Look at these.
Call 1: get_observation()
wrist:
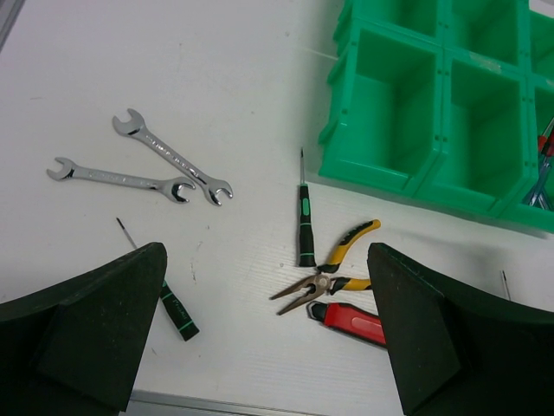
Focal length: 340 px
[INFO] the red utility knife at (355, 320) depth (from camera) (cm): 36
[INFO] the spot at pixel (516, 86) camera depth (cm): 42
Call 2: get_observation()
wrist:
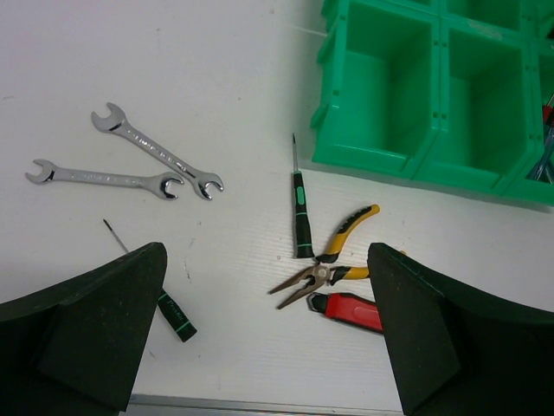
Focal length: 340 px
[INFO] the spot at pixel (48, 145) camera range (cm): 34
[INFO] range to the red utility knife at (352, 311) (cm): 35
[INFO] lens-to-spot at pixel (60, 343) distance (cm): 8
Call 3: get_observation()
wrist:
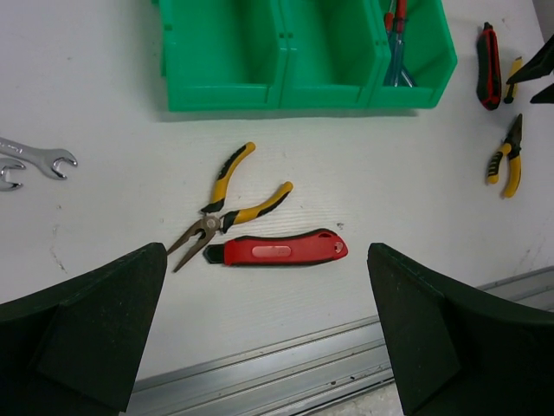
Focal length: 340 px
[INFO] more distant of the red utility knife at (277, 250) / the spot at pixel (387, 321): red utility knife at (277, 250)
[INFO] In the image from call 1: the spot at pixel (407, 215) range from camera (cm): 43
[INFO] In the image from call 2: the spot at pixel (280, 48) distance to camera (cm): 41
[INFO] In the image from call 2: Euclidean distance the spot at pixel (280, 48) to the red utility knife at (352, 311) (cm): 32
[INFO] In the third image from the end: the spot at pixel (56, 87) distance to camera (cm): 37
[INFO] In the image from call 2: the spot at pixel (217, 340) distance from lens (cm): 34
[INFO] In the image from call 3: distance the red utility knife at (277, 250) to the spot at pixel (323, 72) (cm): 25
